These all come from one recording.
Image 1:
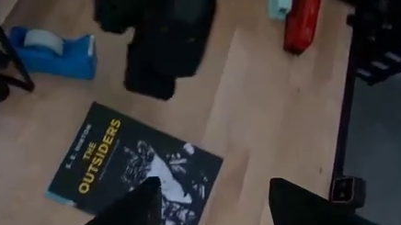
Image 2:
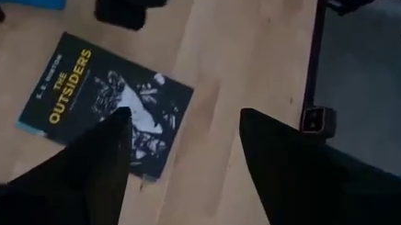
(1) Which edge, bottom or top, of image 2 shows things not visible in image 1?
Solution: bottom
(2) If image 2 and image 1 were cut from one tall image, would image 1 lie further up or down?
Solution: up
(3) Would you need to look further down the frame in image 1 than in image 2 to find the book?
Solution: yes
